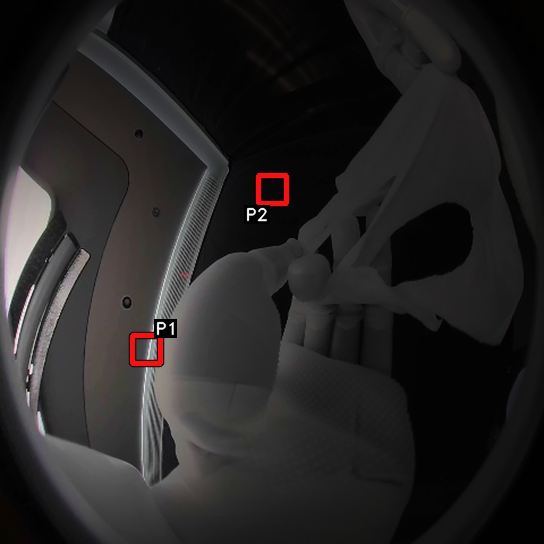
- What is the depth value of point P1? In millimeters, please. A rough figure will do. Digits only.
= 823
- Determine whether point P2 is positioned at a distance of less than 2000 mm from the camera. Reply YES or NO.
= YES.
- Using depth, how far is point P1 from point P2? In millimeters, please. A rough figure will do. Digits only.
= 1253
